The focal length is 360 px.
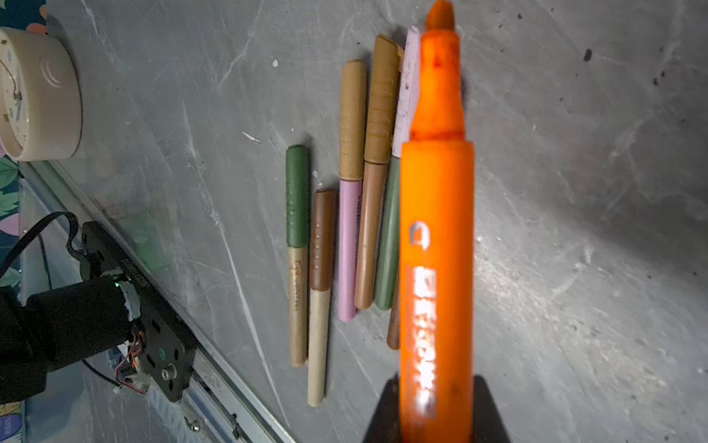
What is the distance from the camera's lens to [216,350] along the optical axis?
0.339 meters

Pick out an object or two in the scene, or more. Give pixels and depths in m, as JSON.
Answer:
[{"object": "orange pen", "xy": [437, 243], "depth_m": 0.064}]

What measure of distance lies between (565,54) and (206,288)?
0.311m

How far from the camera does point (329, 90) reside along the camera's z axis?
0.680 feet

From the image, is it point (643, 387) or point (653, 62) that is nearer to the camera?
point (653, 62)

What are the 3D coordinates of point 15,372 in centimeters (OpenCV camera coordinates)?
(-23.7, 9.9, 33.1)

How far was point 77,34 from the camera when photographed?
0.410 meters

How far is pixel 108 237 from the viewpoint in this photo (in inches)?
17.04

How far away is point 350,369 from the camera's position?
0.237 m

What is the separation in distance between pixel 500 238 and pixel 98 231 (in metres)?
0.425

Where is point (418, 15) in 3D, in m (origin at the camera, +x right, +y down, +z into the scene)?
(0.031, -0.093, 0.162)

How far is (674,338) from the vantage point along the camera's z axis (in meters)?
0.116

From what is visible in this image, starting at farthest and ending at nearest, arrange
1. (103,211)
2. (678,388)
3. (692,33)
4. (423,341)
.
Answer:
(103,211) > (678,388) > (692,33) > (423,341)

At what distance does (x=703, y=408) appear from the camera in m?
0.114

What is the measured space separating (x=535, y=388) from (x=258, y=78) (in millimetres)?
233

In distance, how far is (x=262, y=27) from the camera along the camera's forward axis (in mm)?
234

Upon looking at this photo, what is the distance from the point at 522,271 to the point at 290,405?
0.672 ft

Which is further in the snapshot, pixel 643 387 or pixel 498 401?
pixel 498 401
